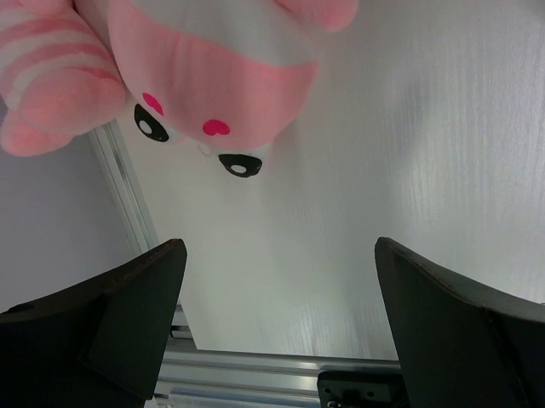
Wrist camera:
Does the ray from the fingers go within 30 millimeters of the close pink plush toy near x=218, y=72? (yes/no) no
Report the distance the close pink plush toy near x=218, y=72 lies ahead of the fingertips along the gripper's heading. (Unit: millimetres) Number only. 64
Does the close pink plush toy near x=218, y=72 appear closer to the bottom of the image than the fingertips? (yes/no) no
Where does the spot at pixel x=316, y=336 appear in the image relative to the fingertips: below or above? below
